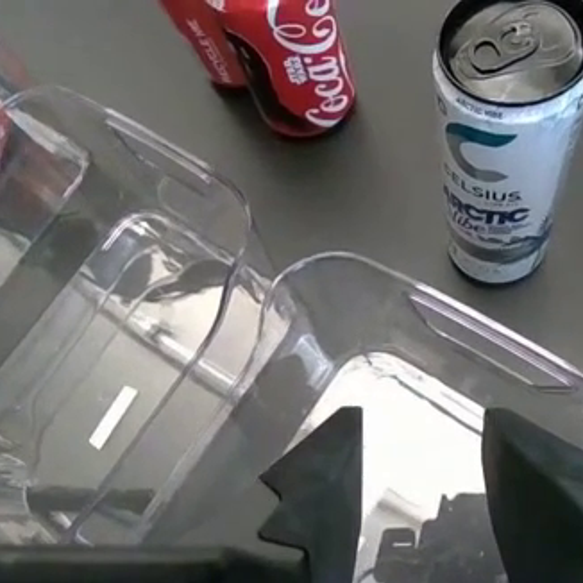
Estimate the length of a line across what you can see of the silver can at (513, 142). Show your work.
Actual span ≈ 5.0 cm
Opposite edges: (440, 142), (574, 142)
Apparent span = 574 − 440 = 134 px
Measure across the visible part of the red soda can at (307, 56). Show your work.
Actual span ≈ 5.7 cm
Opposite edges: (246, 72), (341, 48)
Apparent span = √((341 − 246)² + (72 − 48)²) = 98 px
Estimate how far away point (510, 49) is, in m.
0.192
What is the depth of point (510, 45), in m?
0.192
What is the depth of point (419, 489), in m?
0.296
